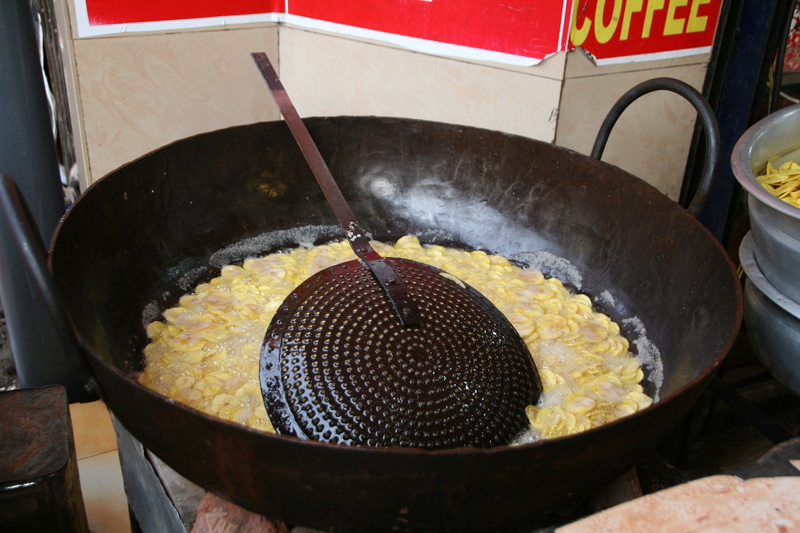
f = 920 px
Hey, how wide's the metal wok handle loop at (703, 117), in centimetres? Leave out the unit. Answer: 13.9
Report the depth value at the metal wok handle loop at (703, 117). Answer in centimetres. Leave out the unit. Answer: 106.9
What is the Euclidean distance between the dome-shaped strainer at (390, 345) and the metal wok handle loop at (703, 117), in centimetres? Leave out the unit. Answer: 45.9
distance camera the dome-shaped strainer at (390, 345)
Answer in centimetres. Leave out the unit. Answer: 93.6
